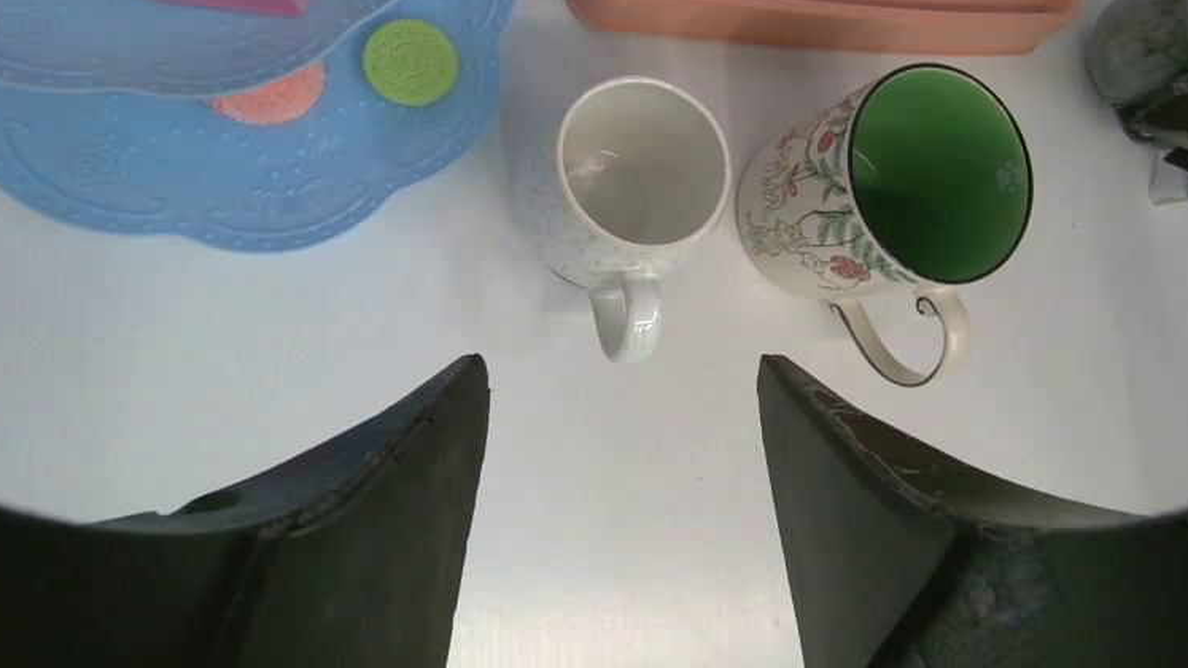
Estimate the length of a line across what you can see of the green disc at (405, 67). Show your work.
Physical size ≈ 4.5 cm
Endpoints: (379, 94), (441, 32)
Size in the image = √((441 − 379)² + (94 − 32)²) = 88 px
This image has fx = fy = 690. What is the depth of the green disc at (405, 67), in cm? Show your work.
Depth = focal length × physical size / size in the image = 690 × 4.5 / 88 = 35.3 cm
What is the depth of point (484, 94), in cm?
34.5
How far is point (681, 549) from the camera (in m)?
0.365
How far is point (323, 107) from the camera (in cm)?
33.3
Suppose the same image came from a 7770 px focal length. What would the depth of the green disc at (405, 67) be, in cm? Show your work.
Depth = focal length × physical size / size in the image = 7770 × 4.5 / 88 = 397.3 cm
